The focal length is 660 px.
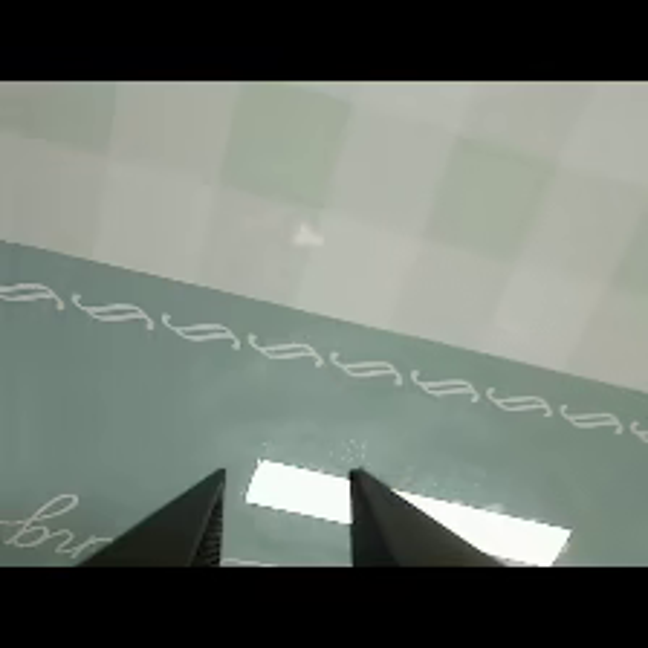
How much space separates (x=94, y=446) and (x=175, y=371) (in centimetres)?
5.4

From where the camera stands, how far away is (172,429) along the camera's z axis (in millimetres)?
296

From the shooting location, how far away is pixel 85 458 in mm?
301

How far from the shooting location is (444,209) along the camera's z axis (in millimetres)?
262

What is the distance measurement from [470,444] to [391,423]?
0.04m

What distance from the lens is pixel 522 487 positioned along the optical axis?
32.0 centimetres

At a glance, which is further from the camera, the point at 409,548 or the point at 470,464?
the point at 470,464

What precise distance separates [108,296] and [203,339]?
42mm

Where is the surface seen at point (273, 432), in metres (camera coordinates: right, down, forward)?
(-0.004, 0.033, 0.299)

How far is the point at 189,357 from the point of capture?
0.28 m

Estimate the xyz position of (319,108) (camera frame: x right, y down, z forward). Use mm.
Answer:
(14, -93, 245)

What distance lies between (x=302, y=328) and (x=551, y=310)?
10.6 centimetres

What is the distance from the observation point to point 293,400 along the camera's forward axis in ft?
0.96

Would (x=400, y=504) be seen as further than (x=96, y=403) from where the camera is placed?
No

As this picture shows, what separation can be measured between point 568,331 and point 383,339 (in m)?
0.08

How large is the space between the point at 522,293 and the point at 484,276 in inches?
0.73

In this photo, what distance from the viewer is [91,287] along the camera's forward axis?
0.27 meters

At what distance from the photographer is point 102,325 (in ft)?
0.90

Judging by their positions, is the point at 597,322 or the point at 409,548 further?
the point at 597,322

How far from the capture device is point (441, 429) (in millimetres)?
304

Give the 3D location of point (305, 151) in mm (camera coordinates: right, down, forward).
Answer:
(9, -79, 251)
